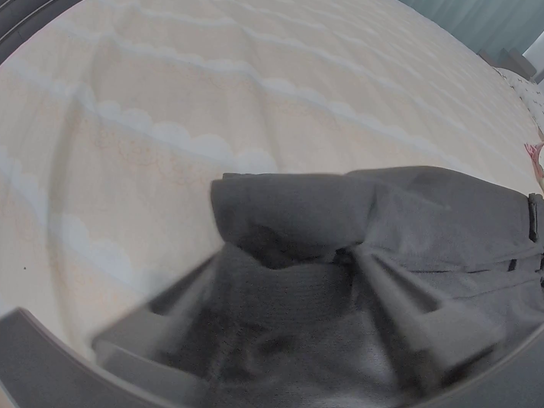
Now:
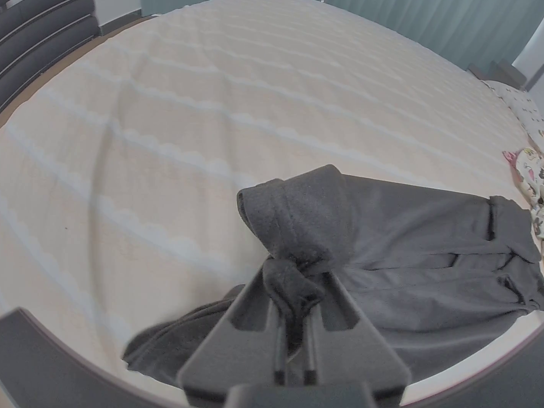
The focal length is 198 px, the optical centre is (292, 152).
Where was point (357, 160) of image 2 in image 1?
[423, 149]
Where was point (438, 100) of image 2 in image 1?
[468, 83]
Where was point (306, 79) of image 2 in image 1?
[345, 43]
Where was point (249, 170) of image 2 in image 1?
[302, 165]
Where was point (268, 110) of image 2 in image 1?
[311, 76]
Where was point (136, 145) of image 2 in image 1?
[117, 127]
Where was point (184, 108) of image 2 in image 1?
[190, 70]
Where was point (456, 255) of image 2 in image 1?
[512, 260]
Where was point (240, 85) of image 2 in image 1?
[268, 42]
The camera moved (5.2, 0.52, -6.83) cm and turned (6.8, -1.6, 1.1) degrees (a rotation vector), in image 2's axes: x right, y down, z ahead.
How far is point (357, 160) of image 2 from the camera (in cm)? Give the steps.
Same point in image 1: (423, 149)
Lens distortion: too large to triangulate
Estimated depth ≈ 23.4 cm
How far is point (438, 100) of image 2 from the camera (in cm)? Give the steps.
Same point in image 1: (468, 83)
Lens distortion: too large to triangulate
Estimated depth ≈ 44.7 cm
